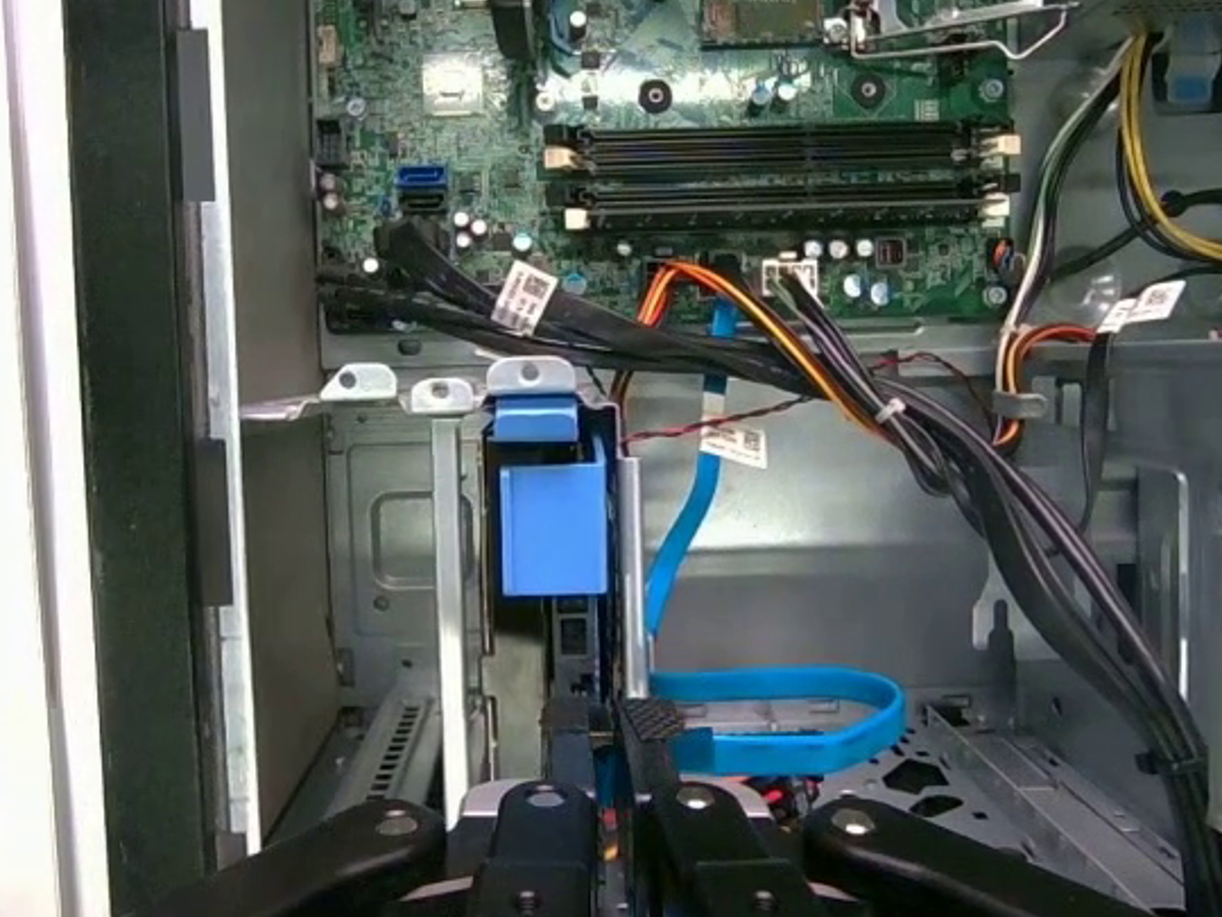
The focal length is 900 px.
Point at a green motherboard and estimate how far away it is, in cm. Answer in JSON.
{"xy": [650, 134], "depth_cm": 31.2}
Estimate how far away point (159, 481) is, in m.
0.163
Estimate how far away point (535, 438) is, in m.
0.177
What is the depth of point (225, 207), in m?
0.168
